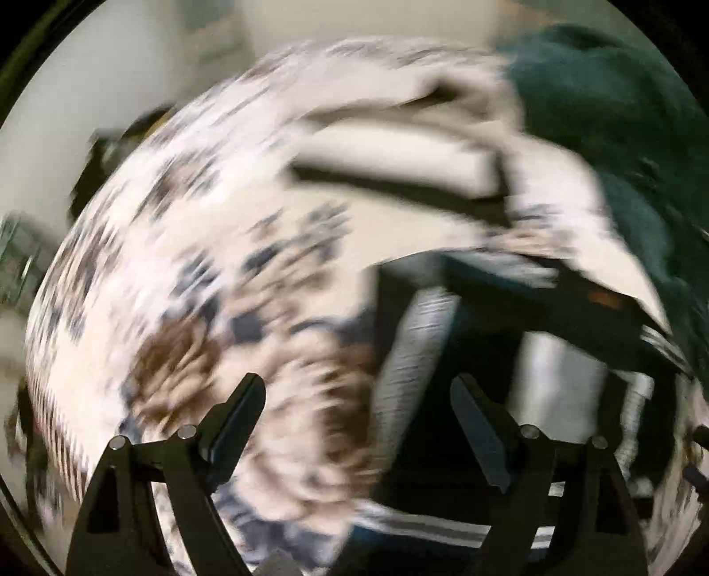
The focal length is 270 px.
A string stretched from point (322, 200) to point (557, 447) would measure 0.275 m.
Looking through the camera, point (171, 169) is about 0.355 m away.
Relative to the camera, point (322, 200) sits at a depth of 0.266 m.
